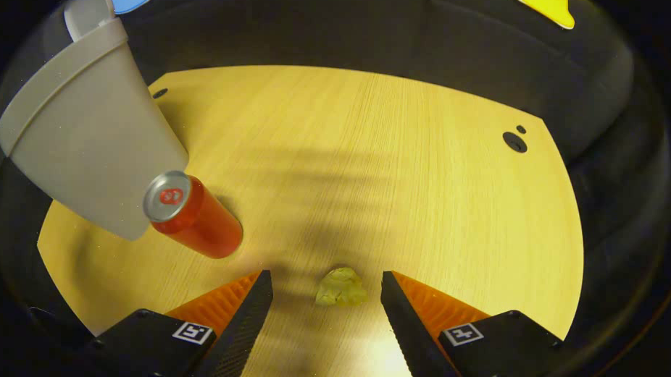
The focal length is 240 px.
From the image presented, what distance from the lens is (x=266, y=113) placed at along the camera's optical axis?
39.5 centimetres

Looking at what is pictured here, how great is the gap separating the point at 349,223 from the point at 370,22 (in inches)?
16.81

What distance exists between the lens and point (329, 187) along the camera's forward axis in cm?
30.7

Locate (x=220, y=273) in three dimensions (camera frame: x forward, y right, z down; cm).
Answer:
(22.7, -13.0, 11.2)

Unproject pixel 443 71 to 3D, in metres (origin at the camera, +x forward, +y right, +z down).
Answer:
(0.423, 0.249, -0.298)

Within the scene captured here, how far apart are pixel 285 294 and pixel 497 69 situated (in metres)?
0.62

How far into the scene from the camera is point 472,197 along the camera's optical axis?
0.964ft

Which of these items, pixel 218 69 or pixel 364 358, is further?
pixel 218 69

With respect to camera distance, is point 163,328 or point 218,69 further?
point 218,69

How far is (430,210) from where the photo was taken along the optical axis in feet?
0.93

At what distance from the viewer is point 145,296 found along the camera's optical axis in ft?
0.63

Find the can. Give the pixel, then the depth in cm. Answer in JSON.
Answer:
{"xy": [194, 215], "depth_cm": 15.5}

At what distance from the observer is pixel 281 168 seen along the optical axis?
32.3 cm

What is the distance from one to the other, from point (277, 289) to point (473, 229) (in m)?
0.26

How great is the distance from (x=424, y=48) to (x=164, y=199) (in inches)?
20.70

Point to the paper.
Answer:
(341,286)

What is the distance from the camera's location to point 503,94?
1.375 feet

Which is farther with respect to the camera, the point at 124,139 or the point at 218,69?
the point at 218,69

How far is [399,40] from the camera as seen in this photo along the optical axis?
37.2cm
